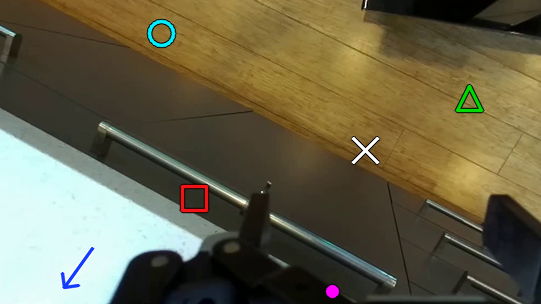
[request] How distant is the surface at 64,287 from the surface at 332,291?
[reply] It comes to 346 mm.
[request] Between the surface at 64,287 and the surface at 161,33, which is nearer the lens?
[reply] Should be the surface at 64,287.
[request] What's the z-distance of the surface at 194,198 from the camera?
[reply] Estimated at 412 mm.
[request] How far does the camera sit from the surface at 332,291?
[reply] 88 mm.
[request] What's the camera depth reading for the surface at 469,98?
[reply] Depth: 1097 mm.
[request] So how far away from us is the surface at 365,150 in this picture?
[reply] That's 1186 mm.
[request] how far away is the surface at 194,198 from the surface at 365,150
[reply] Roughly 856 mm.
